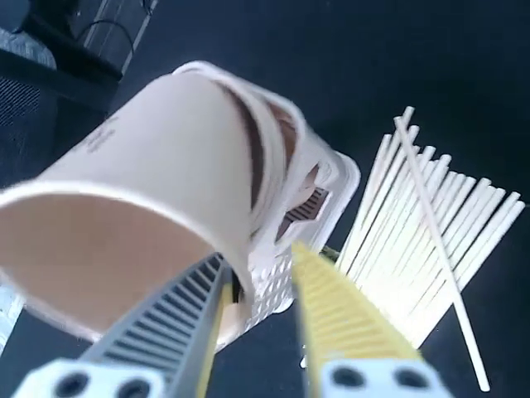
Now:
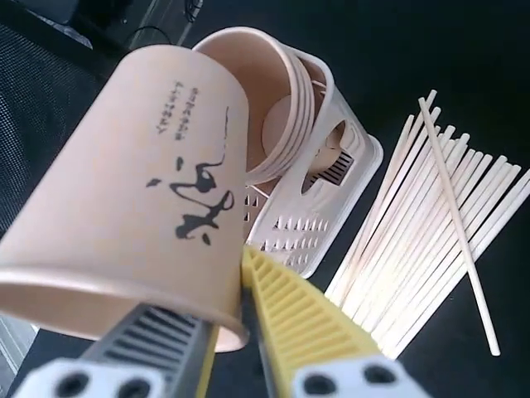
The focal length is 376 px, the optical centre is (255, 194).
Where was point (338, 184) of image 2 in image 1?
[313, 218]
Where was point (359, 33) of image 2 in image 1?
[328, 43]
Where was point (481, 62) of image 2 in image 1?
[460, 76]
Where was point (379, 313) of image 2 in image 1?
hidden
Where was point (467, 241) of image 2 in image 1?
[451, 270]
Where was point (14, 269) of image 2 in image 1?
out of view
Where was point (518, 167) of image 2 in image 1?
[502, 191]
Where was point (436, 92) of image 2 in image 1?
[413, 109]
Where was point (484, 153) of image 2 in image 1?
[466, 176]
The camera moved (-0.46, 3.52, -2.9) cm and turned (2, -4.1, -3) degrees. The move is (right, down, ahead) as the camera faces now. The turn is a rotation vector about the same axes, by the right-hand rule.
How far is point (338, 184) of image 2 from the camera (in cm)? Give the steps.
Match in image 1: (313, 218)
Lens distortion: small
With the camera's turn undone = (313, 218) rotated by (-2, 4.1, 3) degrees = (339, 235)
Parallax in y = 235 - 184 = 51 px
Pixels from centre = 235 - 194 = 41 px
Depth = (focal length * move down - pixels from centre * move ahead) / parallax = (376 * 3.52 - 41 * (-2.9)) / 51 = (1323.52 - (-118.9)) / 51 = 1442.42 / 51 = 28.3 cm
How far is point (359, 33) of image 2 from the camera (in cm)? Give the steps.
Match in image 1: (328, 43)
Lens distortion: small
With the camera's turn undone = (328, 43) rotated by (-2, 4.1, 3) degrees = (363, 60)
Parallax in y = 60 - 33 = 27 px
Pixels from centre = 60 - 194 = -134 px
Depth = (focal length * move down - pixels from centre * move ahead) / parallax = (376 * 3.52 - (-134) * (-2.9)) / 27 = (1323.52 - 388.6) / 27 = 934.92 / 27 = 34.6 cm
